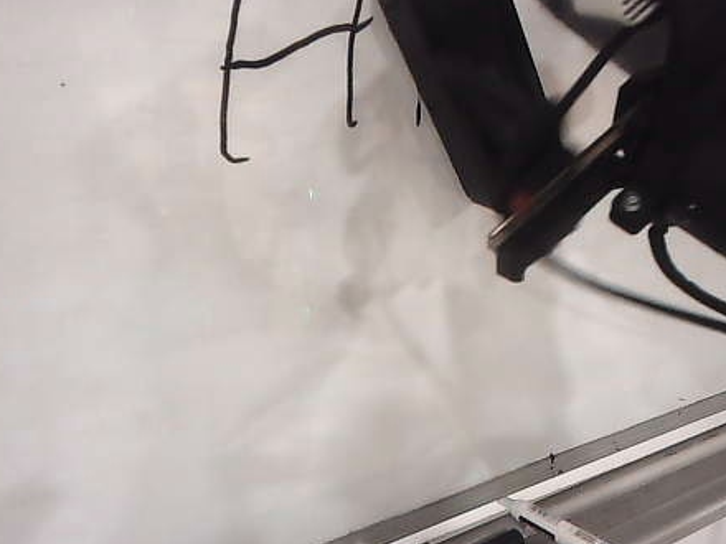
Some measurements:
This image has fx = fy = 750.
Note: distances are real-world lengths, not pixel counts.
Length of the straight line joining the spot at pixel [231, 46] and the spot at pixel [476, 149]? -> Around 11.4 cm.
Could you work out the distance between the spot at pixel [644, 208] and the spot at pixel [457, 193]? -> Around 12.8 cm.
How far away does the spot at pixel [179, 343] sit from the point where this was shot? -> Around 35.0 cm.
